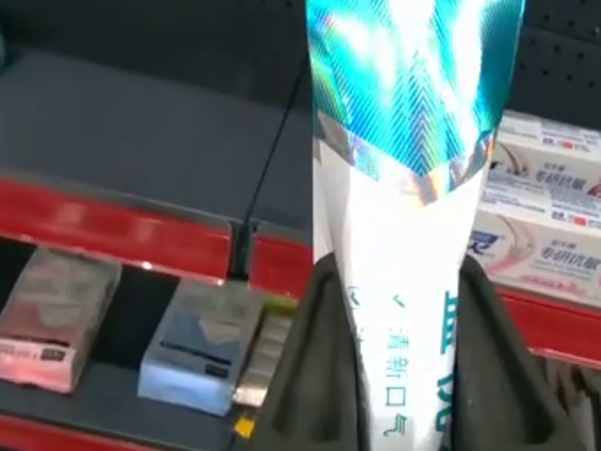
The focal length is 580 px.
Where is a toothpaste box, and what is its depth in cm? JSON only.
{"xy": [571, 246], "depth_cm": 37.2}
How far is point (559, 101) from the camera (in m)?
0.60
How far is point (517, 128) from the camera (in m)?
0.42
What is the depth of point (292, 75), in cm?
53.3
